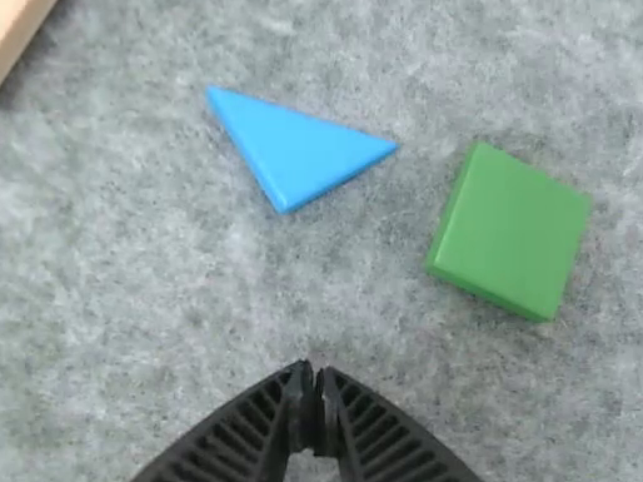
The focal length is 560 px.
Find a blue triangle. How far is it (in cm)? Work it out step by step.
Position in the image: (299, 155)
Edges: (274, 206), (303, 114)
Apparent size = sqrt((303 - 274)^2 + (206 - 114)^2) = 96 px
Actual size: about 2.4 cm
Depth = focal length * actual size / apparent size = 560 * 2.4 / 96 = 14.0 cm
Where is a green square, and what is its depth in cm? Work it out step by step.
Position in the image: (504, 246)
Edges: (448, 204), (572, 260)
Apparent size = sqrt((572 - 448)^2 + (260 - 204)^2) = 136 px
Actual size: about 3.6 cm
Depth = focal length * actual size / apparent size = 560 * 3.6 / 136 = 14.8 cm
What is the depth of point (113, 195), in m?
0.134
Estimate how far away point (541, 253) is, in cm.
14.4
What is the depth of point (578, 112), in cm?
16.2
